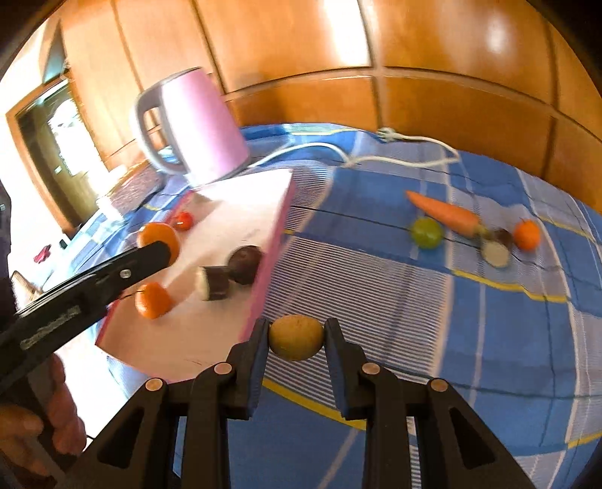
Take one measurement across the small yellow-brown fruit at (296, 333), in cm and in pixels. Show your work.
Actual size ≈ 2.4 cm
Edge pixels: (296, 314), (296, 361)
Size in pixels = 361 − 314 = 47 px
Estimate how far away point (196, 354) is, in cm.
18.2
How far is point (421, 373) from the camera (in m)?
0.14
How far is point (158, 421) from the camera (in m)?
0.05
